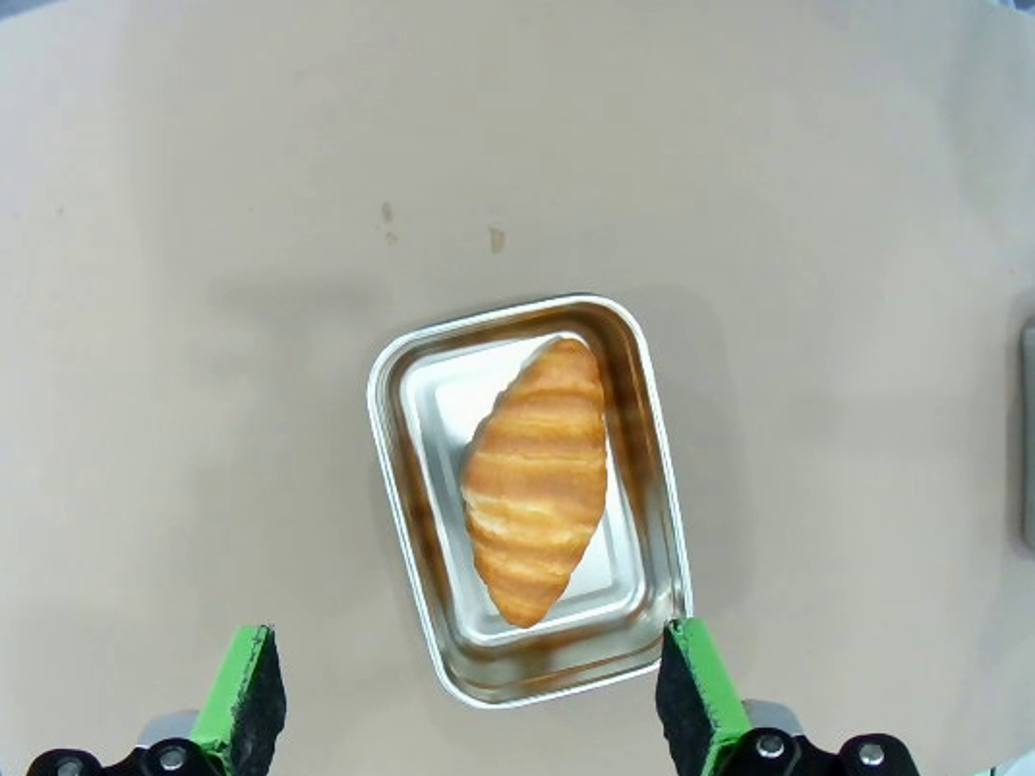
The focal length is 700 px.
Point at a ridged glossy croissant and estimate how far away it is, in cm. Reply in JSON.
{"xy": [534, 467], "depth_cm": 32.0}
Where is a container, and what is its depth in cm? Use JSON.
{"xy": [440, 376], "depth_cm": 35.6}
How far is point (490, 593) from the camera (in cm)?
34.6
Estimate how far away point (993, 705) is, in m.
0.39
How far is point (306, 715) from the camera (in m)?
0.38
